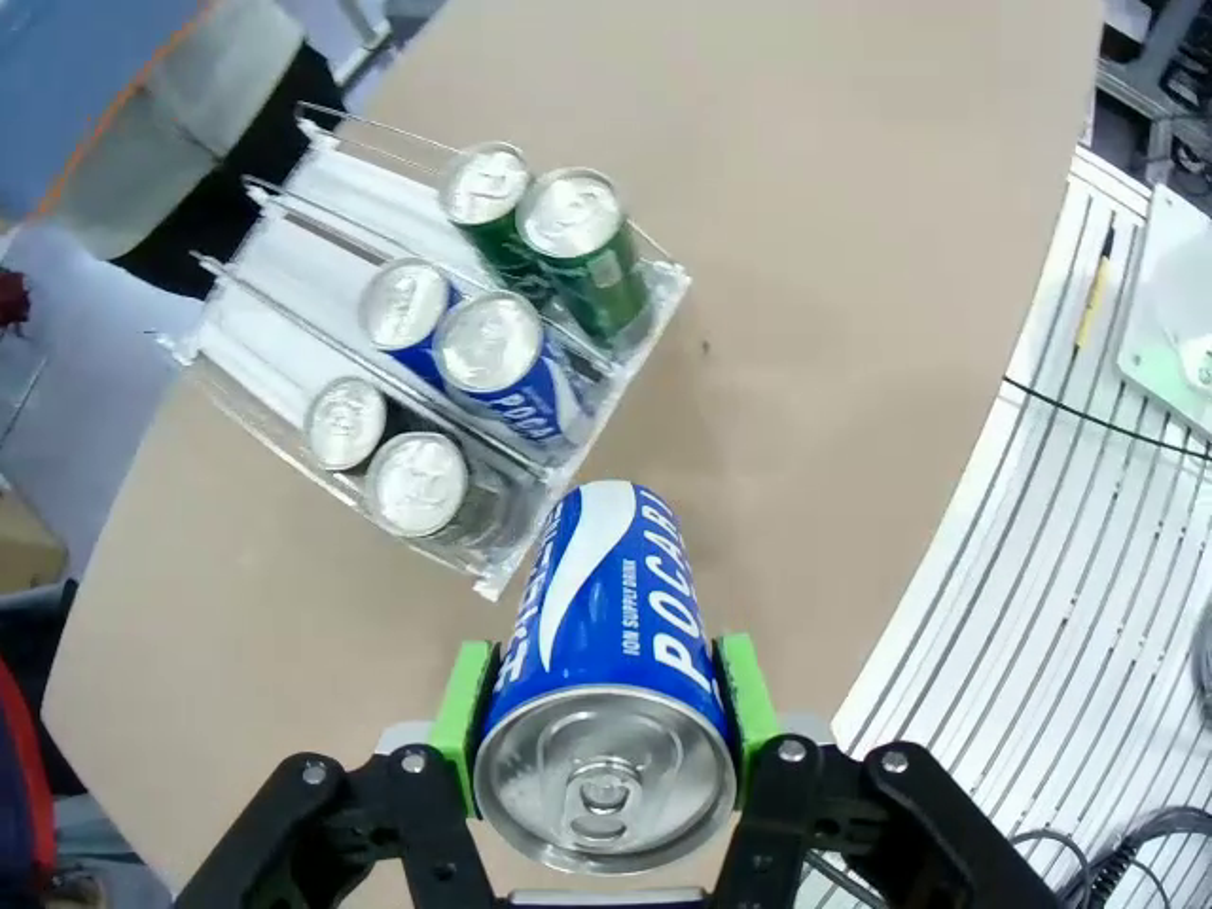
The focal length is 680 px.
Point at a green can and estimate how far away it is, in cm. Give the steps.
Position in the image: (574, 226)
Edge pixels: (554, 281), (632, 230)
Size in pixels = sqrt((632 - 554)**2 + (281 - 230)**2) = 93 px
Real size ~ 4.7 cm
Depth = focal length * real size / size in pixels = 680 * 4.7 / 93 = 34.4 cm
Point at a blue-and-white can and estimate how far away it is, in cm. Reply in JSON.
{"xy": [495, 351], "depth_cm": 31.2}
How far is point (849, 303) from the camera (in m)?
0.431
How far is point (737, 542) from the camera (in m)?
0.414
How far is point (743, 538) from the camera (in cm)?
41.4
